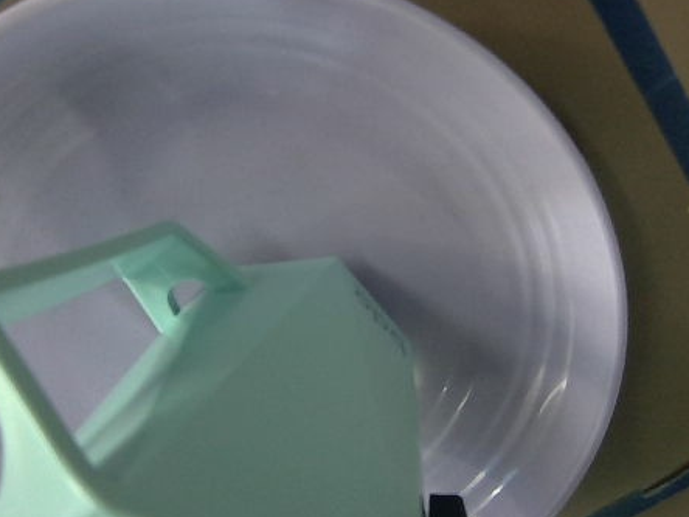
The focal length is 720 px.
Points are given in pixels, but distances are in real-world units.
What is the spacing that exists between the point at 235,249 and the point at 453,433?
0.287 ft

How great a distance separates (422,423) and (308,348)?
0.083 meters

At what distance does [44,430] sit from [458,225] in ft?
0.402

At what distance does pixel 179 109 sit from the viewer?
182mm

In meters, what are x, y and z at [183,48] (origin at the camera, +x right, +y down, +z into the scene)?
(-0.038, -0.049, 0.171)

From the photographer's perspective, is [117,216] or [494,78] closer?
[494,78]

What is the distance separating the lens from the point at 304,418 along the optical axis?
132 mm

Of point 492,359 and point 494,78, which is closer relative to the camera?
point 494,78

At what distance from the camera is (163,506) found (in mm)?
99

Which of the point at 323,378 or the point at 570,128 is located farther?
the point at 570,128

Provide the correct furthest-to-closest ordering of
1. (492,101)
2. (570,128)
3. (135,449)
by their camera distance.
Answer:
(570,128), (492,101), (135,449)

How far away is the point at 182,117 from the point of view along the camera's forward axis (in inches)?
7.22

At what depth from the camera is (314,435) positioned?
0.130 meters

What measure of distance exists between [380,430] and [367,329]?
0.036 metres

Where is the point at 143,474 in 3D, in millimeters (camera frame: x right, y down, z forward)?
(-29, 31, 102)

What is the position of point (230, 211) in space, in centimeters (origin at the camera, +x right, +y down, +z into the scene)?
(-3.1, -1.2, 19.4)

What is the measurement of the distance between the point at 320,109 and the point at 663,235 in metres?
0.103

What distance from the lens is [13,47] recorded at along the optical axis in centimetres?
16.3

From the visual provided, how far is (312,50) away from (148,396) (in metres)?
0.089

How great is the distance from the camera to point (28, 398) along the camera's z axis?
10.6 centimetres

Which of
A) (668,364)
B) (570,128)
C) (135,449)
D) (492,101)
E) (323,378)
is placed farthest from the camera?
(668,364)

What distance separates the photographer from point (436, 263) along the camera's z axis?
20.0cm

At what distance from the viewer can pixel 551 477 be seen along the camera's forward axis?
20.5 cm
